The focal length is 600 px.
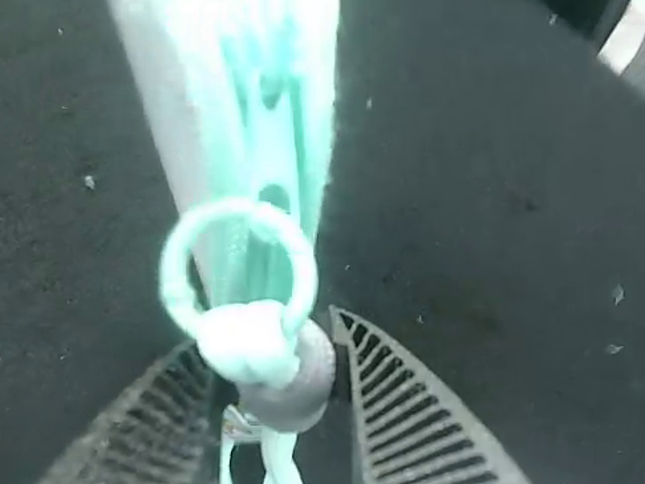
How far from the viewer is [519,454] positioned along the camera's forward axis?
275 mm

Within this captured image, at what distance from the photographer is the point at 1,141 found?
0.945ft

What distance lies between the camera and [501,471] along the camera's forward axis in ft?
0.288

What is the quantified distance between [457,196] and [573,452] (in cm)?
14.5

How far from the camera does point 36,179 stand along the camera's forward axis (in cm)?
28.2

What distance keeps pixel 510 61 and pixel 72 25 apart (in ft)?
0.924

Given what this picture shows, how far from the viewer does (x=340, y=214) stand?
0.318m

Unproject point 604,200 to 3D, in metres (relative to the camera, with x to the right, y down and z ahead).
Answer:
(0.175, -0.025, 0.373)

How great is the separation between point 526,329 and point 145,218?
0.199 m

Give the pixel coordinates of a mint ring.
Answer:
[235, 269]

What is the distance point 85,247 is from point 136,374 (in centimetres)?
6.4

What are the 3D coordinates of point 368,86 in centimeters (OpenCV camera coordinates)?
(2.8, -9.6, 37.2)

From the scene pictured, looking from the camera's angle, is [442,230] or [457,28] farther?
[457,28]

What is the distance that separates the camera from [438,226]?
330 mm

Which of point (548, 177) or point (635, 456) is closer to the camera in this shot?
point (635, 456)

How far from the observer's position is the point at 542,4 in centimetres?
46.5

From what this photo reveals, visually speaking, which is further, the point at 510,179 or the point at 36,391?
the point at 510,179

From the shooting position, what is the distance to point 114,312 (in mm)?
260
